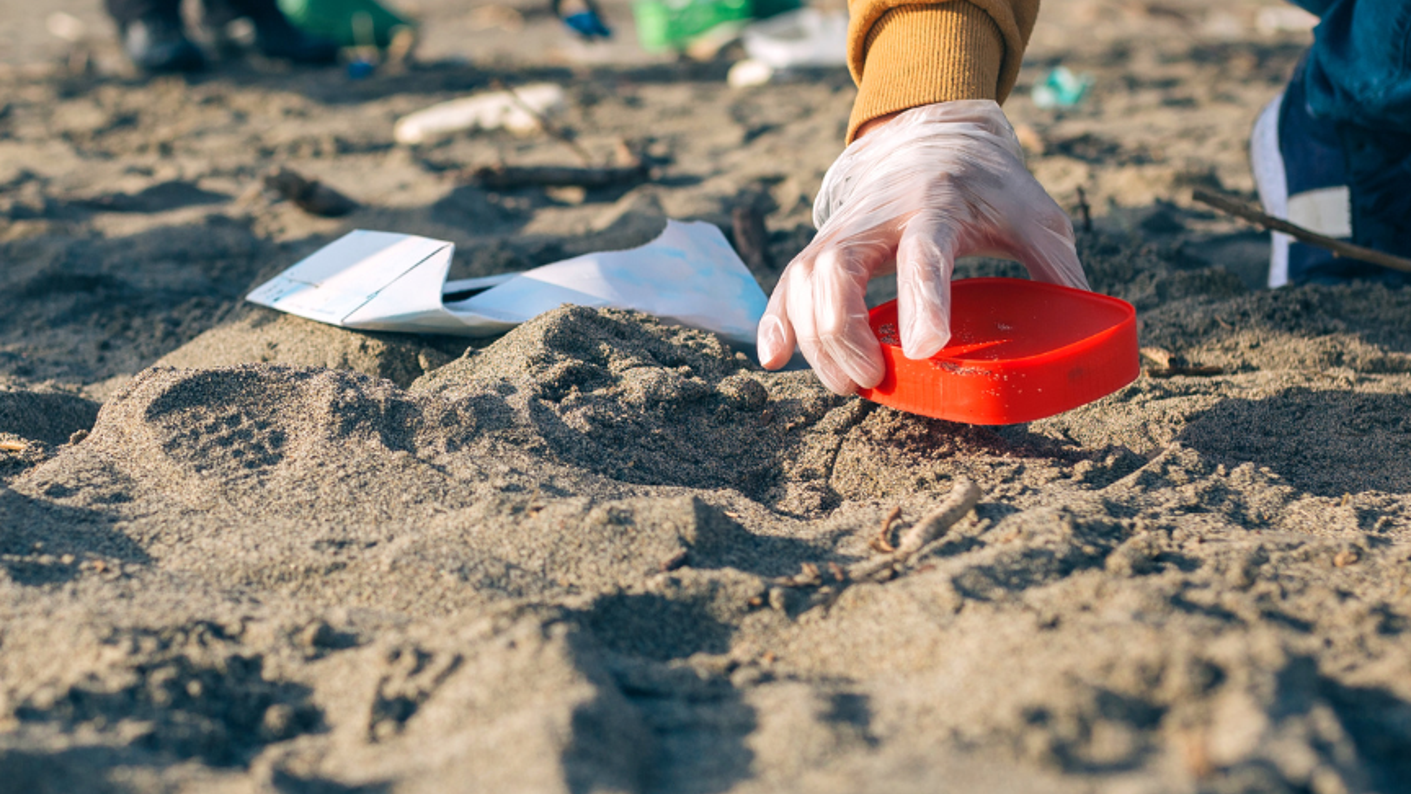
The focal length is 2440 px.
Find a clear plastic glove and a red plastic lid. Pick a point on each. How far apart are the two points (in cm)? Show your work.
Clear plastic glove: at (912, 232), depth ≈ 117.5 cm
Red plastic lid: at (1013, 353), depth ≈ 119.1 cm
Offset across the image ≈ 7.6 cm
Depth offset = 119.1 - 117.5 = 1.6 cm
Straight-line distance = √(offset across the image² + depth offset²) = √(7.6² + 1.6²) = 7.8 cm
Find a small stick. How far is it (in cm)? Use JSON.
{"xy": [1375, 254], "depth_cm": 136.9}
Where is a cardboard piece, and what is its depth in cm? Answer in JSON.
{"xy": [515, 298], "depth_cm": 136.8}
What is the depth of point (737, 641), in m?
1.056
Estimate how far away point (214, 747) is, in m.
0.990
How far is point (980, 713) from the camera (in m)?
0.979
